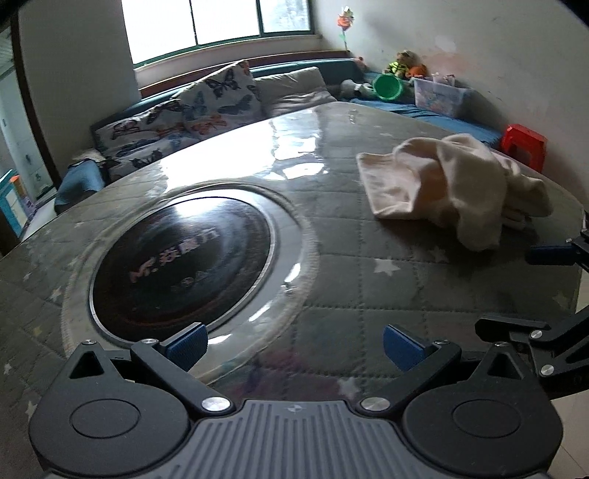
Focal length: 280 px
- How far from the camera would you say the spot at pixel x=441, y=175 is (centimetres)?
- About 24.5 cm from the camera.
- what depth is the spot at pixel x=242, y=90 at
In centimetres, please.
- 164.2 cm.
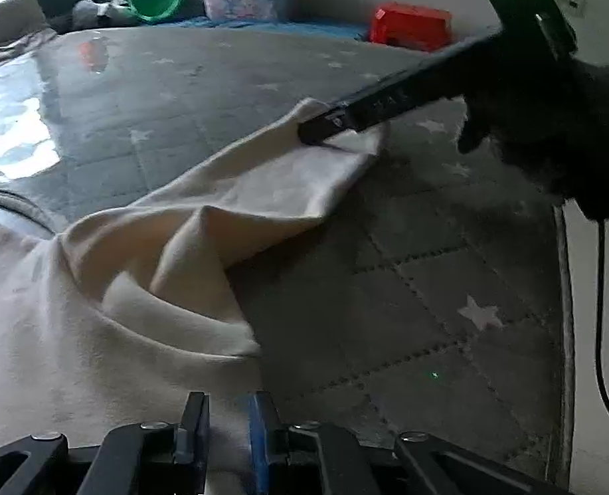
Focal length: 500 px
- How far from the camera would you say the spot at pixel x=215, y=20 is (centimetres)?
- About 207.1 cm from the camera.
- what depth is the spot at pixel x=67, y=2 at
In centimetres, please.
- 208.6 cm.
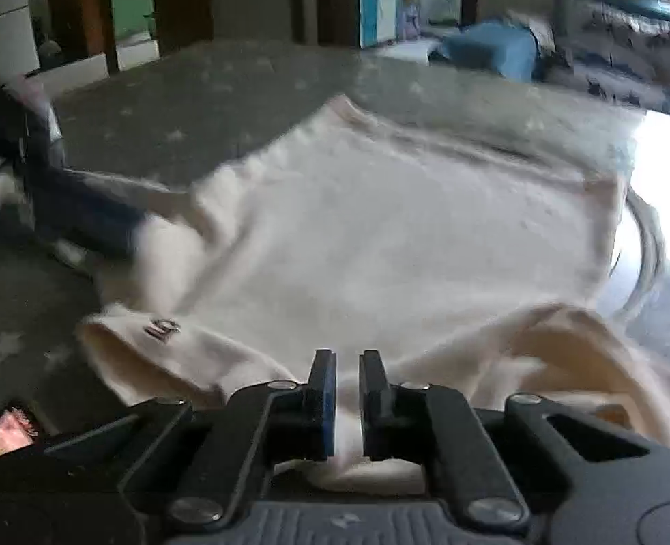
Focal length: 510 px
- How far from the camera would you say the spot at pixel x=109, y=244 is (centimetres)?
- About 22.6 cm from the camera.
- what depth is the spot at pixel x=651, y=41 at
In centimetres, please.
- 139.3 cm.
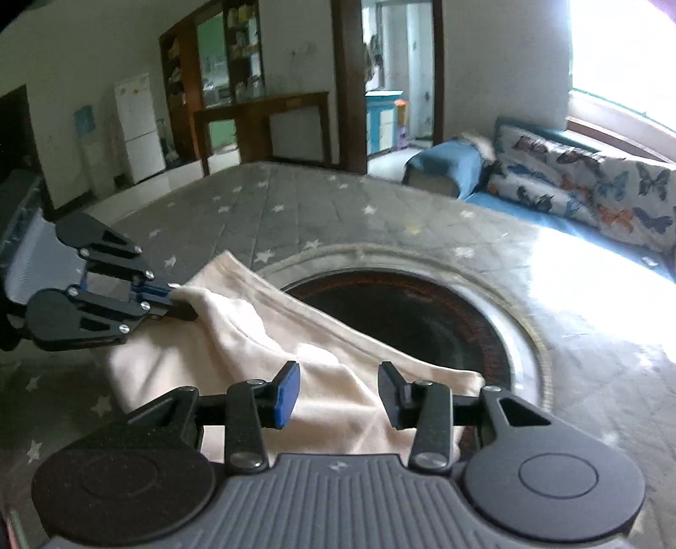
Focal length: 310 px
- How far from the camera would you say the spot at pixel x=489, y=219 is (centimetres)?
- About 42.1 cm from the camera.
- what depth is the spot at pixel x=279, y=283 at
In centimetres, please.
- 32.6 cm.
